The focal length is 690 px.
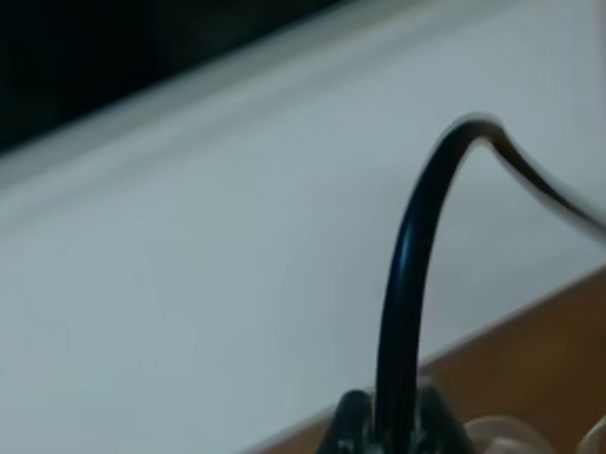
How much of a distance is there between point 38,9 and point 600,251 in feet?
1.894

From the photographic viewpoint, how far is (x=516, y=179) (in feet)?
2.028

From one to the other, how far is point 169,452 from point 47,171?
1.006 feet

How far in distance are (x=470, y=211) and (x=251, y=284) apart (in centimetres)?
21.0

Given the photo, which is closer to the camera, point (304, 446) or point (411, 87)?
point (411, 87)

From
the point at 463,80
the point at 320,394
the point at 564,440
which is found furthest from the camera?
the point at 320,394

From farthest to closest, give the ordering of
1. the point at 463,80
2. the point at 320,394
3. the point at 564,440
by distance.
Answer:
the point at 320,394 > the point at 564,440 > the point at 463,80

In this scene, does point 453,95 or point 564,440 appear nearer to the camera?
point 453,95

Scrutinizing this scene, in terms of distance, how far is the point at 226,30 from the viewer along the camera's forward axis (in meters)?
0.510

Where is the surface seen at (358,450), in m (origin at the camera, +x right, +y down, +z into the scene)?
(0.006, 0.024, 0.075)

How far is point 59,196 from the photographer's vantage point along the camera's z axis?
19.76 inches

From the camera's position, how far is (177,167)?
512 millimetres

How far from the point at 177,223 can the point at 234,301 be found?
0.095m

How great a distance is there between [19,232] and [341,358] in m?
0.317

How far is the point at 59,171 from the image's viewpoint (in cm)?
50.7

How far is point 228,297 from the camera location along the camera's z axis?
0.590 metres

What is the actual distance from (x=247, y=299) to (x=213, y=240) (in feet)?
0.233

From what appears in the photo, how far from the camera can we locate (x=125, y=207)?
0.518 metres

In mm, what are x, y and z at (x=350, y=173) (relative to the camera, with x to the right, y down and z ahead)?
(40, -44, 559)

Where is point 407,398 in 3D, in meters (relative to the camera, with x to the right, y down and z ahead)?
(0.014, 0.022, 0.088)

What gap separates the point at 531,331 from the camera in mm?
713

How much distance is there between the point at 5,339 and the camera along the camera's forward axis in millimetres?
547
